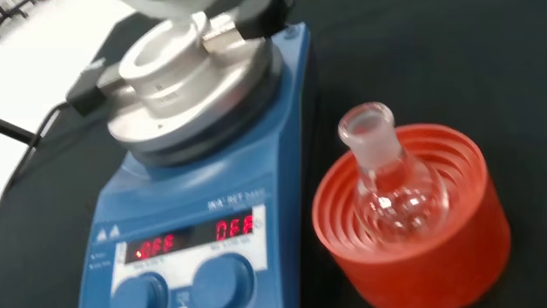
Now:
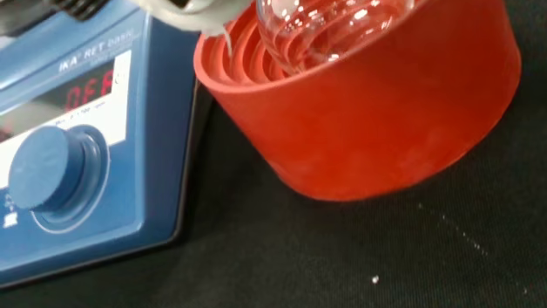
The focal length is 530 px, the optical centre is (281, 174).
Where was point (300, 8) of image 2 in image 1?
[383, 205]
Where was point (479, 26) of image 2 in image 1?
[488, 234]
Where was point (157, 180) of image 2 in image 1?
[287, 296]
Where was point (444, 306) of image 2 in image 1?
out of view
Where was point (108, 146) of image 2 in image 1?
[254, 271]
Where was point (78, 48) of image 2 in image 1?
[222, 194]
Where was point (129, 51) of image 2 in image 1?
[262, 205]
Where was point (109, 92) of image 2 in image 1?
[250, 232]
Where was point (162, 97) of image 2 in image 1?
[286, 239]
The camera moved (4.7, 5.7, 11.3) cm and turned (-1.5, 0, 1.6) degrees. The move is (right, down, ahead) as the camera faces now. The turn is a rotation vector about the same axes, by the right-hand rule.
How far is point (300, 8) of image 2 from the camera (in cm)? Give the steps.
Same point in image 1: (383, 205)
Lens distortion: small
Without the rotation = (383, 205) rotated by (1.5, 0, -1.6) degrees = (384, 188)
Shift in y = 188 - 8 = 180 px
Pixels from centre = 188 - 174 = 14 px
Depth = (focal length * move down - pixels from centre * move ahead) / shift = (530 * 5.7 - 14 * 11.3) / 180 = (3021 - 158.2) / 180 = 2862.8 / 180 = 15.9 cm
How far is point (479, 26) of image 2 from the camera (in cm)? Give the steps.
Same point in image 1: (488, 234)
Lens distortion: small
Without the rotation = (488, 234) rotated by (1.5, 0, -1.6) degrees = (489, 214)
Shift in y = 214 - 26 = 188 px
Pixels from centre = 214 - 174 = 40 px
Depth = (focal length * move down - pixels from centre * move ahead) / shift = (530 * 5.7 - 40 * 11.3) / 188 = (3021 - 452) / 188 = 2569 / 188 = 13.7 cm
